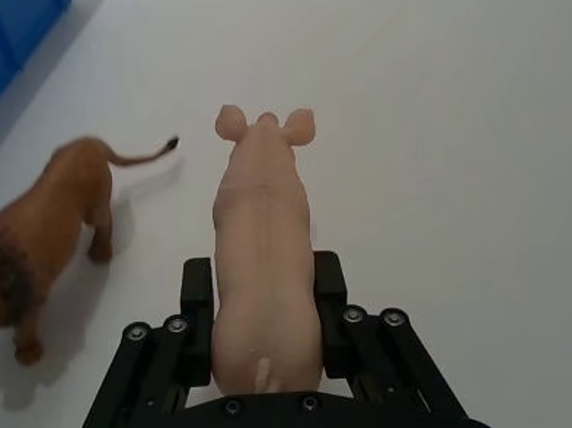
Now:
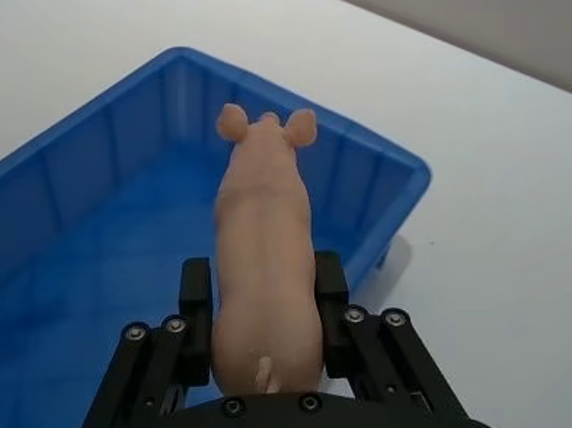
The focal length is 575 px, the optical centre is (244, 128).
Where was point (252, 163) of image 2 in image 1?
moved
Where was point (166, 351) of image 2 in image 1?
on the gripper
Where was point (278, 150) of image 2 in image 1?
moved
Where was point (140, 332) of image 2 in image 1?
on the gripper
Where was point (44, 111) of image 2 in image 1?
out of view
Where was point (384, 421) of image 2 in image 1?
on the gripper
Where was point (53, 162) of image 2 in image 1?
out of view
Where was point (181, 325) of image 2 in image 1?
on the gripper
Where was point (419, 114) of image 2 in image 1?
out of view
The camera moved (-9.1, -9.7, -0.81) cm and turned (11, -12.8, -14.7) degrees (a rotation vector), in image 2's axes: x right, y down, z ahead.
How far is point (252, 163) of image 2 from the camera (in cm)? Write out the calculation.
In image 1: it moved, so can't triangulate
Depth by eye ≈ 17.5 cm
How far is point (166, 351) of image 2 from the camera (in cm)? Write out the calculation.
In image 1: it moves with the camera, so can't triangulate
Depth by eye ≈ 13.8 cm
